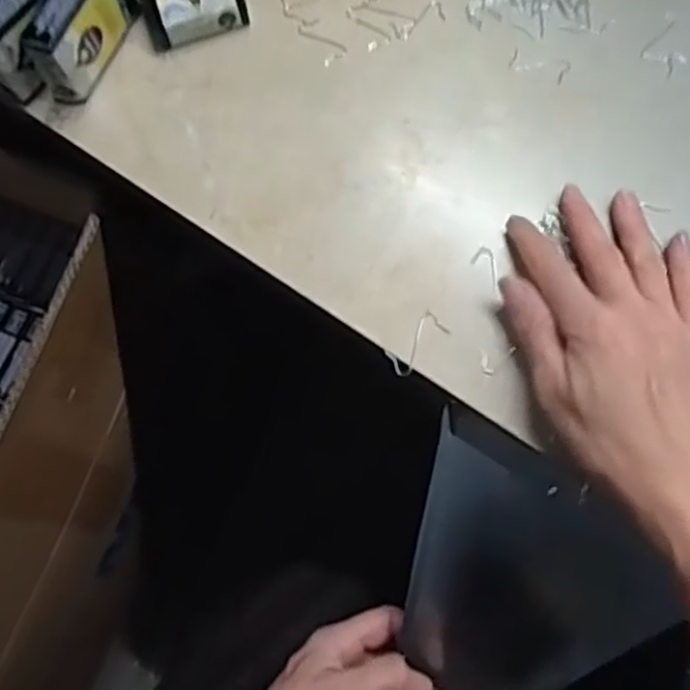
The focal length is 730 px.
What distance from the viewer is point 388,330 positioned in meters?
0.376

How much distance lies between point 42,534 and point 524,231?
0.380m

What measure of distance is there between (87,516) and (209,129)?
1.062 feet

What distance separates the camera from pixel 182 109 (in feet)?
1.376

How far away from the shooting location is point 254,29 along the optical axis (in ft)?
1.414

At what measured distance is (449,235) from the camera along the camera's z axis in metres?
0.386

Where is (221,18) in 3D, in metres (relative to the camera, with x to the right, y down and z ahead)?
(-0.074, -0.199, 0.418)

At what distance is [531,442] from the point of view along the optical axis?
354 mm

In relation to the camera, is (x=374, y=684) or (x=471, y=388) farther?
(x=374, y=684)

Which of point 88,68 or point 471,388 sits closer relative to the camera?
point 471,388

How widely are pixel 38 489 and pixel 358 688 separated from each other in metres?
0.240

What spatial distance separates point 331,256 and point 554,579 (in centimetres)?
19.9

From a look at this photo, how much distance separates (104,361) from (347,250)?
22.8 cm

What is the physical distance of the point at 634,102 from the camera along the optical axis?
0.398 metres

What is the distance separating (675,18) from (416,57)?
0.520 feet

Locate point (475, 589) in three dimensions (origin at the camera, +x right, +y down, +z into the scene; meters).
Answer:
(0.073, 0.129, 0.415)

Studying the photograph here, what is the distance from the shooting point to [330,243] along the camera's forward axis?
15.39 inches

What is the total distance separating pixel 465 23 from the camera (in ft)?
1.377

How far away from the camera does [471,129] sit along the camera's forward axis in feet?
1.318

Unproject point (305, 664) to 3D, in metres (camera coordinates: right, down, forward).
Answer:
(-0.020, 0.168, 0.421)
